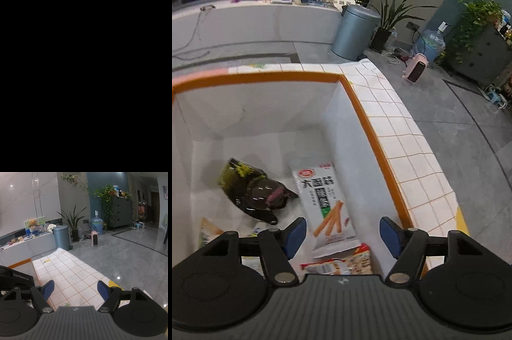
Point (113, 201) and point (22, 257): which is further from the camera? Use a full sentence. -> Out of point (113, 201) and point (22, 257), the one further from the camera is point (113, 201).
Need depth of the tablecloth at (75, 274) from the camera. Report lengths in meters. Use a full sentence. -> The tablecloth at (75, 274) appears at a camera distance of 0.42 m.
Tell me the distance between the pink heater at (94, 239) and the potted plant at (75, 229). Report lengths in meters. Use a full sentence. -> The real-world distance between the pink heater at (94, 239) and the potted plant at (75, 229) is approximately 0.52 m.
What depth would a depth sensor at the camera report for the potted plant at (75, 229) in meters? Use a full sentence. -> The potted plant at (75, 229) lies at roughly 1.89 m from the camera.
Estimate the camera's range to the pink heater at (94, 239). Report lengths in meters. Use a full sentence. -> Looking through the camera, the pink heater at (94, 239) is about 1.60 m away.
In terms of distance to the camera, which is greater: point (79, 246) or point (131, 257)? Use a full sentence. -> When point (79, 246) and point (131, 257) are compared by camera distance, the farther is point (79, 246).
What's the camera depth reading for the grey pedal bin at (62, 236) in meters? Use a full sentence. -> The distance from the camera to the grey pedal bin at (62, 236) is 1.47 m.
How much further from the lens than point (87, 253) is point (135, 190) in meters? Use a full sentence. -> In this image, point (135, 190) is behind point (87, 253) by roughly 1.60 m.
